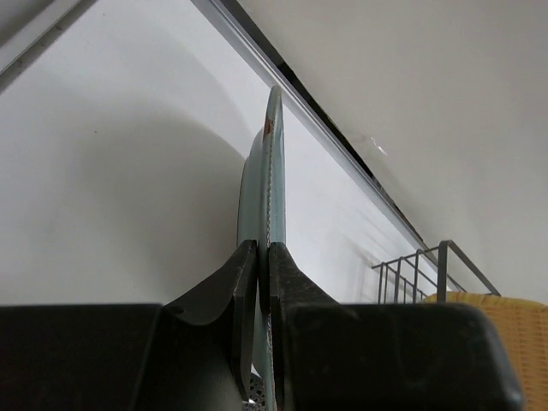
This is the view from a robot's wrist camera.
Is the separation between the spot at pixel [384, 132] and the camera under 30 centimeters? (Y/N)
N
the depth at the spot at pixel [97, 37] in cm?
The depth is 24.9 centimeters.
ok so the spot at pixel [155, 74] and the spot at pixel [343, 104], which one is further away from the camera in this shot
Probably the spot at pixel [343, 104].
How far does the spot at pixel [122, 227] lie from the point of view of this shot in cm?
Looks like 23.8 centimeters.
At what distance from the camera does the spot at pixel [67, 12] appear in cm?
About 23.9 centimeters from the camera.
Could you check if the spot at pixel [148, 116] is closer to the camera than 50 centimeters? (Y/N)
Y
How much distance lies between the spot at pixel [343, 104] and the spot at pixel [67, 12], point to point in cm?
roughly 31.1 centimeters
